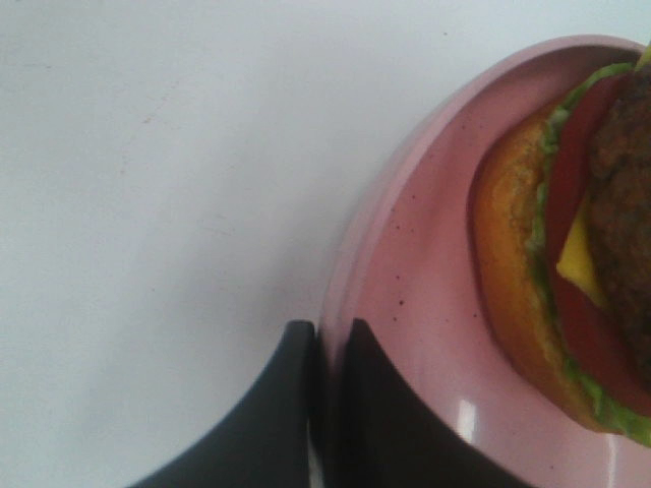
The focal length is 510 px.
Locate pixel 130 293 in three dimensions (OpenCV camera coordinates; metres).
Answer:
(-0.075, 0.026, 0.197)

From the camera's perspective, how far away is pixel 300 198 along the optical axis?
0.227m

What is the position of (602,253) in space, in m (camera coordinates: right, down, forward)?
(0.057, 0.006, 0.107)

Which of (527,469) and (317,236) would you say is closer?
(527,469)

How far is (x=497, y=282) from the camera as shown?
131 millimetres

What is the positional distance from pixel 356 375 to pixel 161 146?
0.147m

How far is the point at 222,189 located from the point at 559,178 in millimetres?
136

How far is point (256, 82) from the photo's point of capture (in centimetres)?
22.3

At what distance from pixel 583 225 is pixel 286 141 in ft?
0.463

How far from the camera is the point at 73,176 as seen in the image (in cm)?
19.2

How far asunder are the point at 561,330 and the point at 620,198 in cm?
3.3

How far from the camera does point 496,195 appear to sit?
13.5 cm

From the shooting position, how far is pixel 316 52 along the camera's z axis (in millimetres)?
236

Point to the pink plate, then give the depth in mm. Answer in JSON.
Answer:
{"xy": [407, 306], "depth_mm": 145}

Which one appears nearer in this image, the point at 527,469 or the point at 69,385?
the point at 527,469

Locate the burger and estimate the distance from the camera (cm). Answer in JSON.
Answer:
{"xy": [570, 255], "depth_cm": 11.2}

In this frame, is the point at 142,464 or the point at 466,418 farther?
the point at 142,464

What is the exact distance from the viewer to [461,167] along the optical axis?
147 mm

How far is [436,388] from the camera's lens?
146mm
